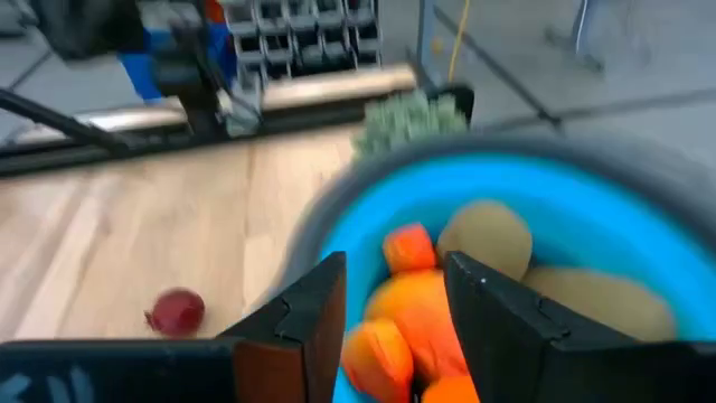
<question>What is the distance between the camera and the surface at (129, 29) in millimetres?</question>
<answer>304 mm</answer>
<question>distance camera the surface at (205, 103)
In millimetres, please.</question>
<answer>549 mm</answer>
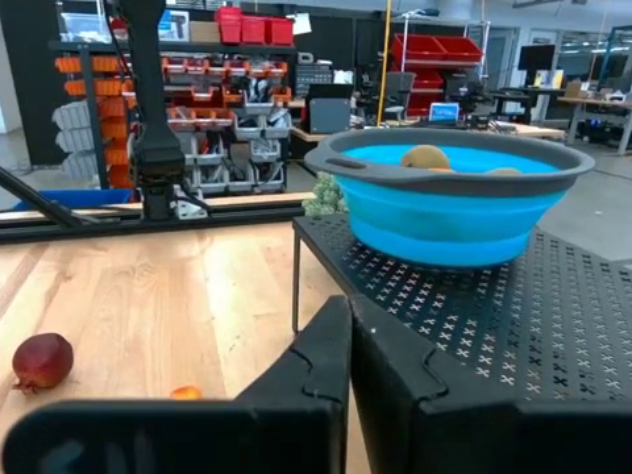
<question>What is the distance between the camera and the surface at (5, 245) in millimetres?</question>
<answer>663 mm</answer>
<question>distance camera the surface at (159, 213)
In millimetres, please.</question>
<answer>744 mm</answer>
